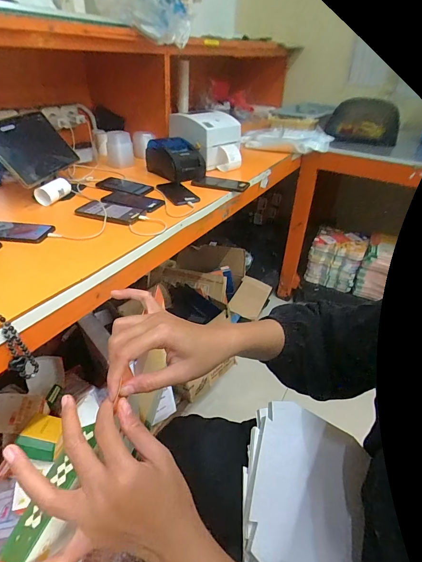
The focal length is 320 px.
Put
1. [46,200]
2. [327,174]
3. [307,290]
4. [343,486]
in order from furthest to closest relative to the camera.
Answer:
[307,290]
[327,174]
[46,200]
[343,486]

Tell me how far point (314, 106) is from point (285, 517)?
1.870m

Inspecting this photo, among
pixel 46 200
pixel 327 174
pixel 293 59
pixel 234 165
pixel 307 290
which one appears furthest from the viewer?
pixel 293 59

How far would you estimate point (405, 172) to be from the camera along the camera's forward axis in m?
1.238

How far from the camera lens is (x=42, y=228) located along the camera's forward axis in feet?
2.357

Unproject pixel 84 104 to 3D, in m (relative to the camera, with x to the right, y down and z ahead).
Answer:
(-0.486, -0.682, 1.219)

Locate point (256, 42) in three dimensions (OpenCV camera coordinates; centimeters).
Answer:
(20.9, -109.9, 145.7)

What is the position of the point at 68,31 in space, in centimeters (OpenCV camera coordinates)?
(-34.6, -60.4, 76.4)

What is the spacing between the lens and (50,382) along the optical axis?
1.057 m

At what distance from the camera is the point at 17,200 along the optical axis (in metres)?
0.868

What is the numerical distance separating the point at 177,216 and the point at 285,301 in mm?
1179

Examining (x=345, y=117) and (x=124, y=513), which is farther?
(x=345, y=117)

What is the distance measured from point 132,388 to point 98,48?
999 millimetres

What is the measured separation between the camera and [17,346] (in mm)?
491

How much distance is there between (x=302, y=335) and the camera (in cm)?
40.3

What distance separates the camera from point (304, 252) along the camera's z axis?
188.2 centimetres

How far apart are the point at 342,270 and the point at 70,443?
61.29 inches

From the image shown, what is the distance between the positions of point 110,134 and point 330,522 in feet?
3.898

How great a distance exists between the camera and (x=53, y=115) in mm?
1177

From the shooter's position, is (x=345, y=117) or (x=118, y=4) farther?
(x=345, y=117)

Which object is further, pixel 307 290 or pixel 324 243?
pixel 307 290

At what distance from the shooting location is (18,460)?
0.714ft

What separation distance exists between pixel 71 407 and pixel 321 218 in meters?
1.689
